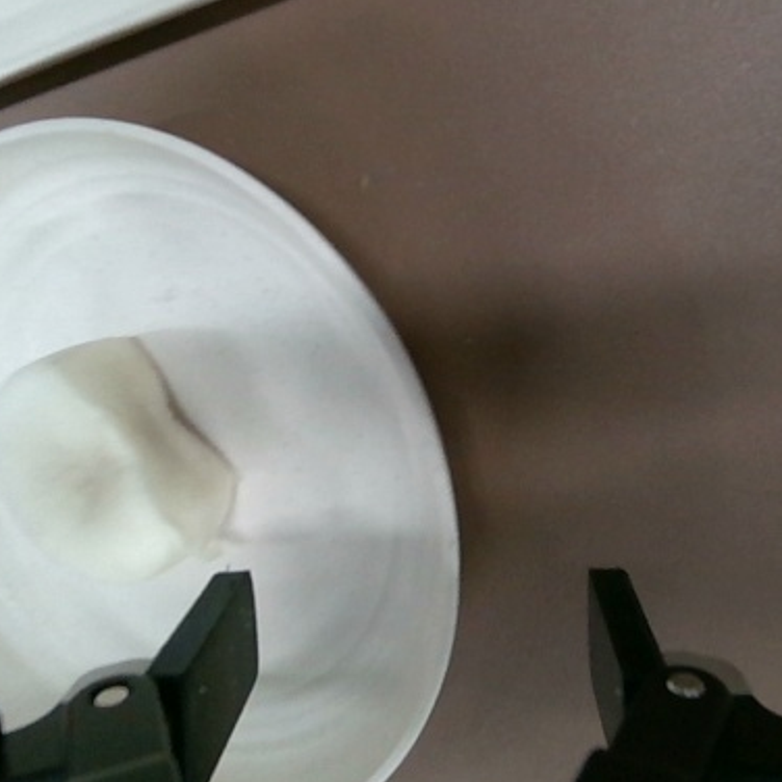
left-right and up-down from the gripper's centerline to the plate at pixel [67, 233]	10.2 cm to the left / 7.4 cm up
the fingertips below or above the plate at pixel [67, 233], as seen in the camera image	below
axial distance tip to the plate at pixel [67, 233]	7.0 cm
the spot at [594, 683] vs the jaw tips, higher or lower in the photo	lower
